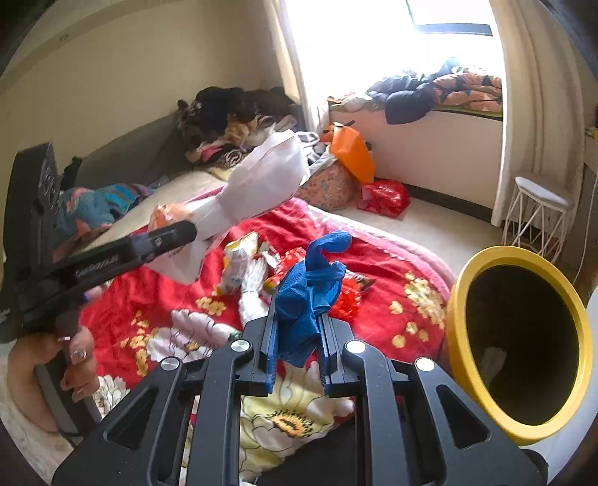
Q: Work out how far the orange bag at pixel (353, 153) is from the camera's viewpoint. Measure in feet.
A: 4.7ft
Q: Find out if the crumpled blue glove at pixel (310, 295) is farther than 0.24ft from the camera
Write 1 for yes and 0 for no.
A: 1
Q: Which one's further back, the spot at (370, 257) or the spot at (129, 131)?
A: the spot at (129, 131)
